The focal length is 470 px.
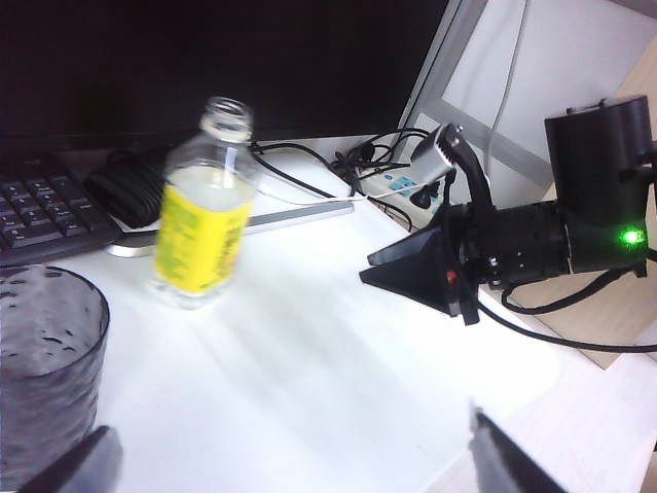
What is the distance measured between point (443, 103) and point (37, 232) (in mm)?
669

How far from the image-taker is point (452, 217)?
1.081 feet

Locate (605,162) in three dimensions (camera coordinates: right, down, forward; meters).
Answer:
(0.165, -0.050, 0.278)

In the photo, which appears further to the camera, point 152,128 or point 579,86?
point 579,86

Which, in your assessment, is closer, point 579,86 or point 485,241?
point 485,241

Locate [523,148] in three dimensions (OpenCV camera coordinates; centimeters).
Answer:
(30.9, -15.4, 73.5)

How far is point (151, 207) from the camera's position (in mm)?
445

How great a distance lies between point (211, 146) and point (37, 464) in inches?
8.32

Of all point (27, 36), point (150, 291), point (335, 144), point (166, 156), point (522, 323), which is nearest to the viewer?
point (27, 36)

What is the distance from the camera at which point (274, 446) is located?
322 millimetres

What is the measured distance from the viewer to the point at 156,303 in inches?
15.19

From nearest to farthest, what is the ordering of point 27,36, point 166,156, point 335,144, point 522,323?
point 27,36
point 166,156
point 522,323
point 335,144

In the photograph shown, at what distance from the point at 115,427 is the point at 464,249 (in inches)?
10.07

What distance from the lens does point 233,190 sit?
0.336m

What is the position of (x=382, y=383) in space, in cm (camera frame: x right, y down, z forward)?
(4.7, 11.7, 39.9)

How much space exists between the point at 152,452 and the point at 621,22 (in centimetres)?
72.8

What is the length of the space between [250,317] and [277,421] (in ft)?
0.329

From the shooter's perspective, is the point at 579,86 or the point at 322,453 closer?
the point at 322,453

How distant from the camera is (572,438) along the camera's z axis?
42.8 cm

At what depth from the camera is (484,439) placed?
0.087m

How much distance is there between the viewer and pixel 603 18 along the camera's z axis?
0.626 m

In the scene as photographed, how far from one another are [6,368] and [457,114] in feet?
2.404

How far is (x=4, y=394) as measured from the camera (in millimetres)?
206
